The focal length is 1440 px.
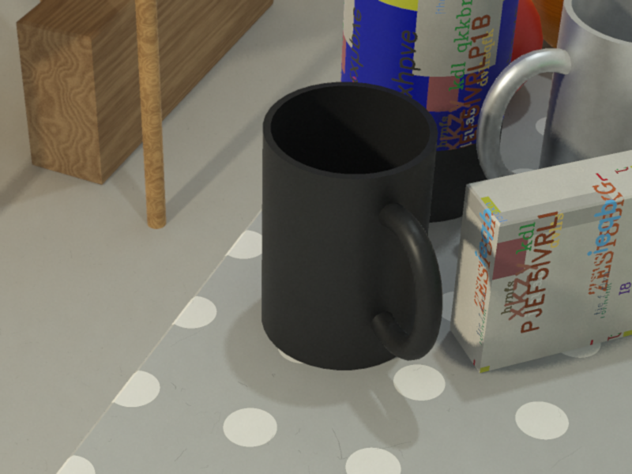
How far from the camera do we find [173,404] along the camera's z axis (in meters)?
0.563

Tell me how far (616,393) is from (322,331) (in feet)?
0.395

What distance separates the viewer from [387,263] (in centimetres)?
55.2

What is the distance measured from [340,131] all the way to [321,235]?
2.47 inches

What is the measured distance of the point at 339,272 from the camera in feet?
1.805

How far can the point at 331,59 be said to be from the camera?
2498mm

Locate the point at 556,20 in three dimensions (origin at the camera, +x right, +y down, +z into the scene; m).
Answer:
(0.125, -0.112, 0.748)

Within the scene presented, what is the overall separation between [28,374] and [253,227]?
1.263m

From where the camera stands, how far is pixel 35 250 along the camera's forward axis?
205.8cm

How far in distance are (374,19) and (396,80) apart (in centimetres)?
2.9

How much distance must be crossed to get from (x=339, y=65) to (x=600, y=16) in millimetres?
1857

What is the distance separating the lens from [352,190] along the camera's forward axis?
0.526 metres

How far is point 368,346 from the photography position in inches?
22.66

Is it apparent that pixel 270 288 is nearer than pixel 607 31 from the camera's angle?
Yes

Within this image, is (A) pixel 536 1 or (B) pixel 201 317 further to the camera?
(A) pixel 536 1

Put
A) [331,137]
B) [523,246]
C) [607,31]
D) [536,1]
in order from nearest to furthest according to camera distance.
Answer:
[523,246]
[331,137]
[607,31]
[536,1]

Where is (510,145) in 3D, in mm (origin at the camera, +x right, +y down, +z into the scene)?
(96, -45, 713)

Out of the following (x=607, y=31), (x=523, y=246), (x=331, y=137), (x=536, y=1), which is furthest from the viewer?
(x=536, y=1)

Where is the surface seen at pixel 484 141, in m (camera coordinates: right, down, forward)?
(0.072, -0.041, 0.616)

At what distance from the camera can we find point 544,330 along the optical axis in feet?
1.905

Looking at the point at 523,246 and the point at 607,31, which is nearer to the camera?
the point at 523,246

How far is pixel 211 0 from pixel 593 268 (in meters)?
1.875

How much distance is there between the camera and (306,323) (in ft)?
1.872
